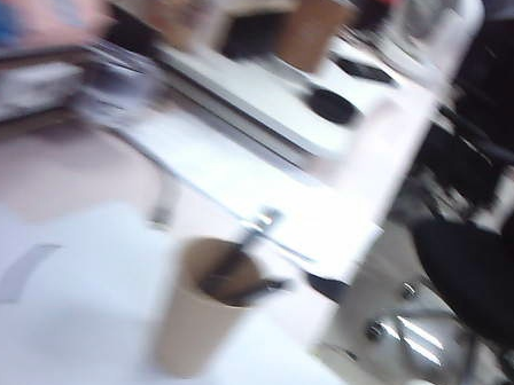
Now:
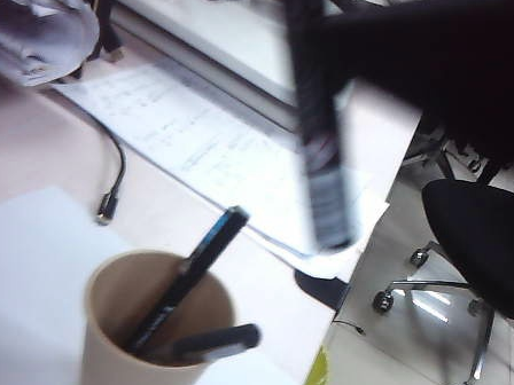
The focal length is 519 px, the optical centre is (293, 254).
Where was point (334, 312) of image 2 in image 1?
[334, 305]
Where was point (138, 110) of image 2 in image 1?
[178, 146]
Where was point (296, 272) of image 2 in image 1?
[304, 272]
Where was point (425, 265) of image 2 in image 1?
[414, 298]
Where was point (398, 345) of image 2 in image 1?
[389, 370]
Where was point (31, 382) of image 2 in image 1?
[121, 331]
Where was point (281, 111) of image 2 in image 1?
[292, 151]
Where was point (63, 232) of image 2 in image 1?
[132, 233]
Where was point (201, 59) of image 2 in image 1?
[227, 107]
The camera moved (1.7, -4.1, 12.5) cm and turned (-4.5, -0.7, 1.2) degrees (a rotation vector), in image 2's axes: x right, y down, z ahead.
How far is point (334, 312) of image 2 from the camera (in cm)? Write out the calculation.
Same point in image 1: (334, 305)
Lens distortion: small
With the camera's turn undone = (334, 305) rotated by (4.5, 0.7, -1.2) degrees = (341, 263)
Parallax in y = 263 − 312 = -49 px
Pixels from centre = 263 − 254 = 9 px
Depth = (focal length × move down − pixels from centre × move ahead) ÷ parallax = (519 × (-4.1) − 9 × 12.5) ÷ (-49) = (-2127.9 − 112.5) ÷ (-49) = -2240.4 ÷ (-49) = 45.7 cm
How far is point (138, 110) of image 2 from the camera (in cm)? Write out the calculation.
Same point in image 1: (178, 146)
Lens distortion: small
With the camera's turn undone = (178, 146) rotated by (4.5, 0.7, -1.2) degrees = (180, 105)
Parallax in x = 180 − 138 = 42 px
Pixels from centre = 180 − 293 = -113 px
Depth = (focal length × move right − pixels from centre × move ahead) ÷ parallax = (519 × 1.7 − (-113) × 12.5) ÷ 42 = (882.3 − (-1412.5)) ÷ 42 = 2294.8 ÷ 42 = 54.6 cm
